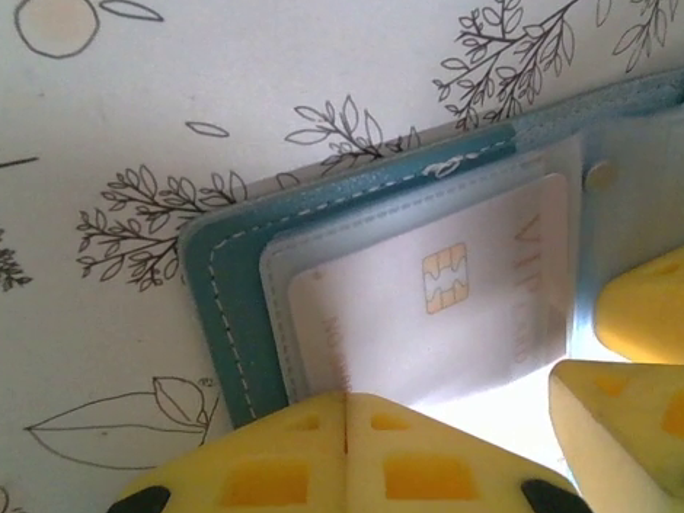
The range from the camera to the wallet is four inches.
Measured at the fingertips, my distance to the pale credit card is one inch.
